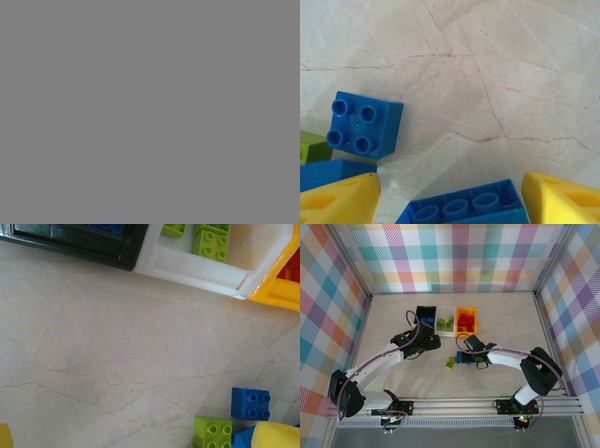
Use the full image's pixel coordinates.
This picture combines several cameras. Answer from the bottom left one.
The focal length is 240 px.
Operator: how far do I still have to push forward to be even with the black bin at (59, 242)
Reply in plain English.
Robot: In the pointing direction, the distance still to close between the jaws and the black bin at (59, 242) is 15.2cm.
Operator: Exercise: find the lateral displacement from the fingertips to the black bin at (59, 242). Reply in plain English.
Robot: Centering the tool tip on the black bin at (59, 242) calls for a sideways translation of 5.9cm to the left.
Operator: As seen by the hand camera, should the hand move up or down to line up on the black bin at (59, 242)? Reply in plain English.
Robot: Aiming the end effector at the black bin at (59, 242) requires, in the camera image, a move up.
